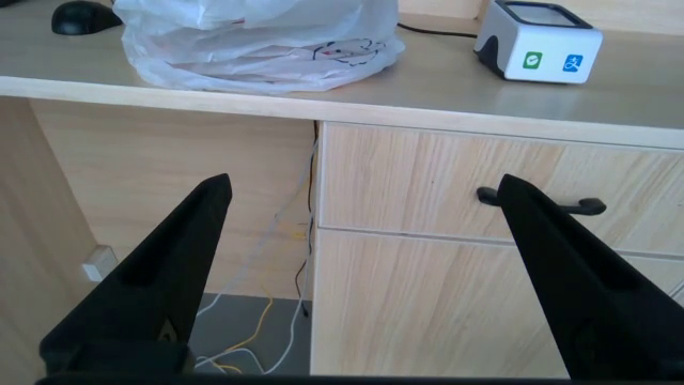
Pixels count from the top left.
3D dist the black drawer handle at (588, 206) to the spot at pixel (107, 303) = 16 in
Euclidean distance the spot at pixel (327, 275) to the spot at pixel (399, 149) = 8 in
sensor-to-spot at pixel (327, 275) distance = 18 in
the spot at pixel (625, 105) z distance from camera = 14 in
